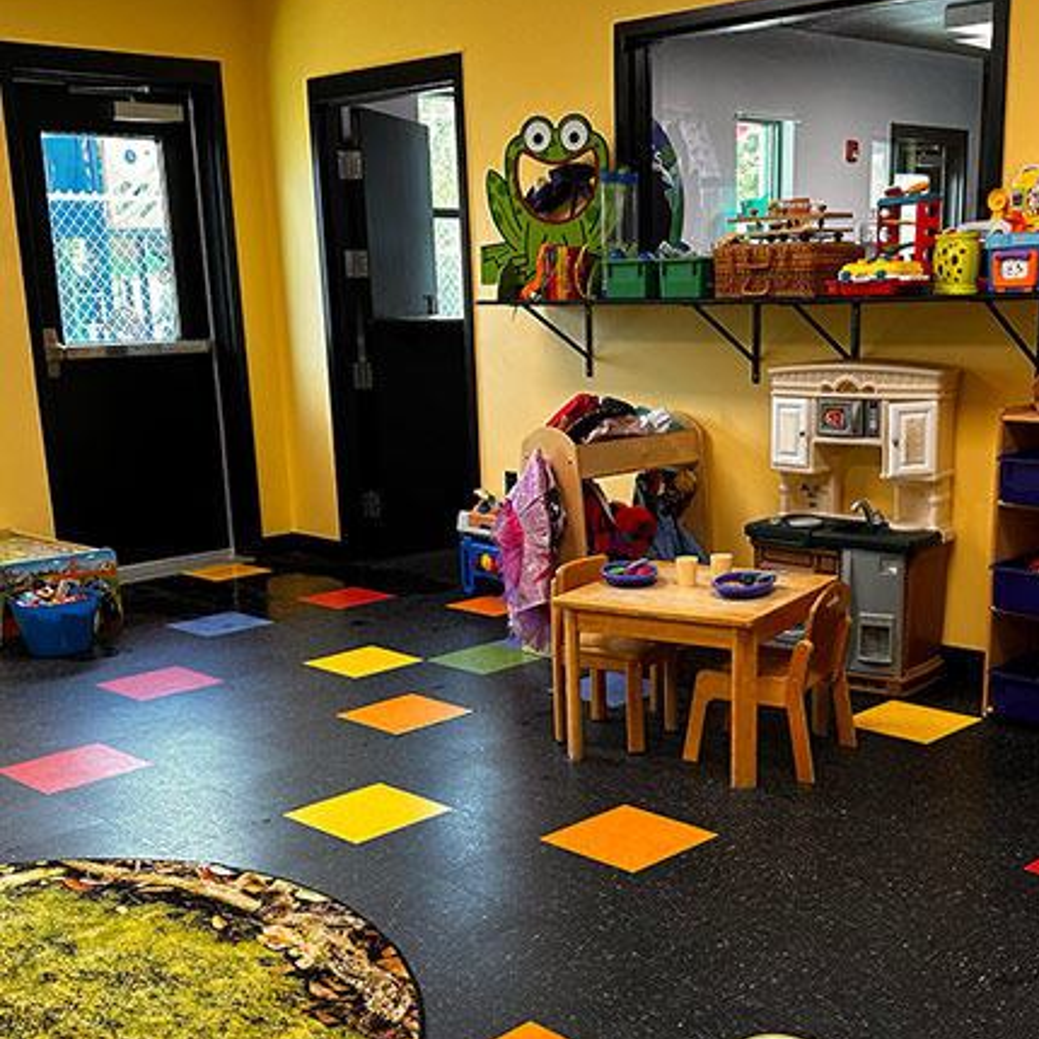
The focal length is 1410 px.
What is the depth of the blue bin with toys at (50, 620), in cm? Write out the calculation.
Edge pixels: (12, 615), (99, 615)
Real span ≈ 33.4 cm
Span in pixels = 99 − 12 = 87 px
Distance from the camera = focal length × real span / span in pixels = 1410 × 33.4 / 87 = 541.3 cm
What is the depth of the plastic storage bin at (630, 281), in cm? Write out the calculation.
Edge pixels: (602, 278), (659, 278)
Real span ≈ 20.7 cm
Span in pixels = 659 − 602 = 57 px
Distance from the camera = focal length × real span / span in pixels = 1410 × 20.7 / 57 = 512.1 cm
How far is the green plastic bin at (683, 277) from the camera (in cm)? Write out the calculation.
Edge pixels: (658, 277), (714, 277)
Real span ≈ 19.4 cm
Span in pixels = 714 − 658 = 56 px
Distance from the camera = focal length × real span / span in pixels = 1410 × 19.4 / 56 = 488.5 cm
